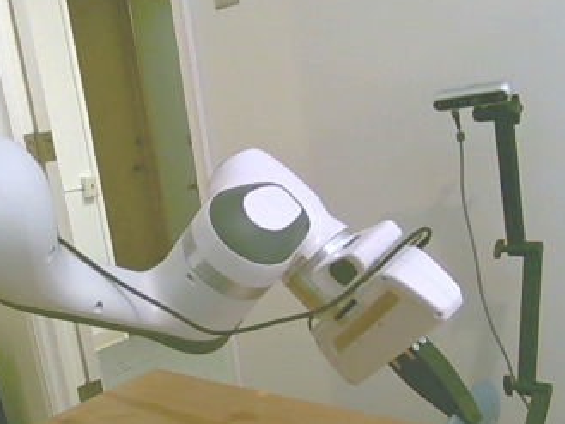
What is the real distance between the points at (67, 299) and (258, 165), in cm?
22.5
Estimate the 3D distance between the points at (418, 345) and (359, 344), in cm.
6.6
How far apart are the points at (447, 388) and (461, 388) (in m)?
0.017
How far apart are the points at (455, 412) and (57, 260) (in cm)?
39.7
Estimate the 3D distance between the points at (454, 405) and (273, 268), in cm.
22.7
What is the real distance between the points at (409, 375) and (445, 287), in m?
0.121
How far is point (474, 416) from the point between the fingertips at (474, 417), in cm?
1.0
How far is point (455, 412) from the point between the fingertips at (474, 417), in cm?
2.0
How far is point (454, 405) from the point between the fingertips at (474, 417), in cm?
2.7
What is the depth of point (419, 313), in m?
0.595
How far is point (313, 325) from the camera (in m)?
0.752
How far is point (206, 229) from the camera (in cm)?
57.5
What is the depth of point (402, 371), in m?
0.673
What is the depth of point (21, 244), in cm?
46.9
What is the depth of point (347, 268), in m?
0.606
